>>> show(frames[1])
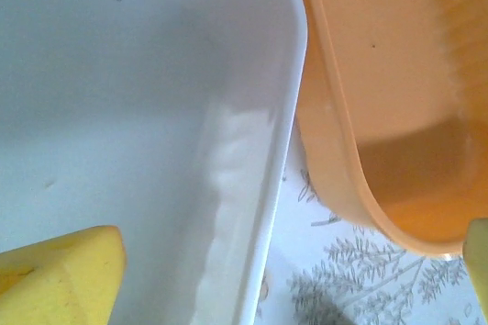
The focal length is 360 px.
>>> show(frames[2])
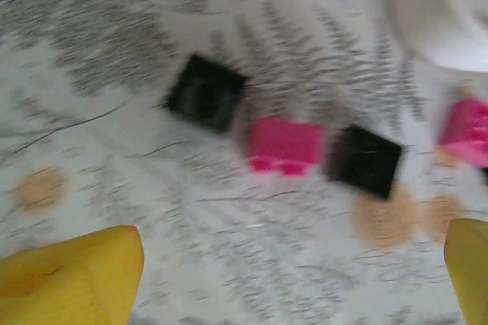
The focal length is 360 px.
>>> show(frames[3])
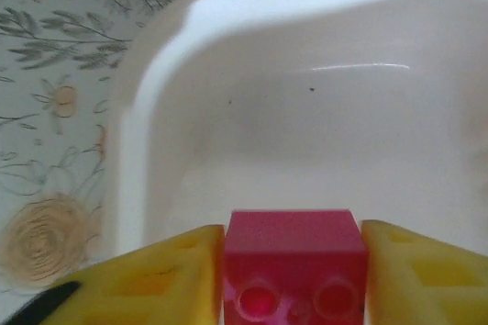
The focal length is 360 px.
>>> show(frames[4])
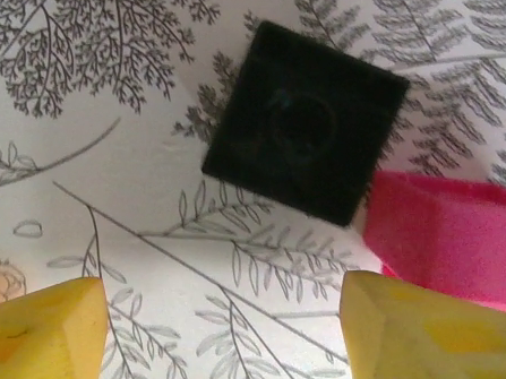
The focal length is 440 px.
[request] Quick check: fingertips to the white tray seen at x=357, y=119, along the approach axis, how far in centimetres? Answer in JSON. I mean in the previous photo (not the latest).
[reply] {"value_cm": 9.4}
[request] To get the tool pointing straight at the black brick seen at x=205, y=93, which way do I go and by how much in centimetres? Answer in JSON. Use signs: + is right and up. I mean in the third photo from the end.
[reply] {"right_cm": -4.1, "up_cm": 0.4}
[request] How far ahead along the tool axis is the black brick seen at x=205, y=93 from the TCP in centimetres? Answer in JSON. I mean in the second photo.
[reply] {"value_cm": 8.8}
